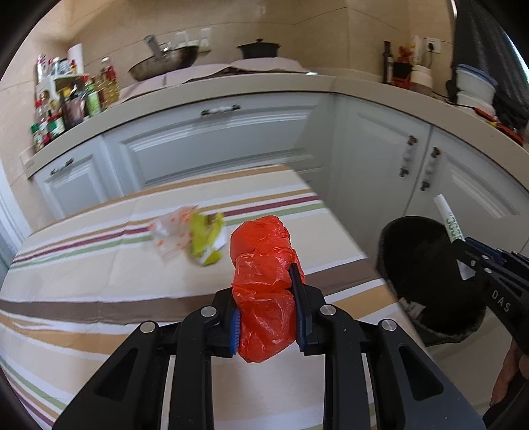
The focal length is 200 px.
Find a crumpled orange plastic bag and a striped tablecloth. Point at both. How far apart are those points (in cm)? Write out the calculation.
Crumpled orange plastic bag: pixel (264, 265), depth ~ 10.7 cm
Striped tablecloth: pixel (99, 271), depth ~ 19.2 cm
Gap in the image plane ~ 22.3 cm
Depth gap = 19.2 - 10.7 = 8.5 cm
Distance = sqrt(gap in the image plane**2 + depth gap**2) = sqrt(22.3**2 + 8.5**2) = 23.9 cm
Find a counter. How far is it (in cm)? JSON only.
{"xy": [231, 89], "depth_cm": 49.5}
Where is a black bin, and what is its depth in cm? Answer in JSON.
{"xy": [426, 261], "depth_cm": 35.9}
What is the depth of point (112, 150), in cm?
47.7
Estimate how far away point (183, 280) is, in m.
0.19
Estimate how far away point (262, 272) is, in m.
0.10
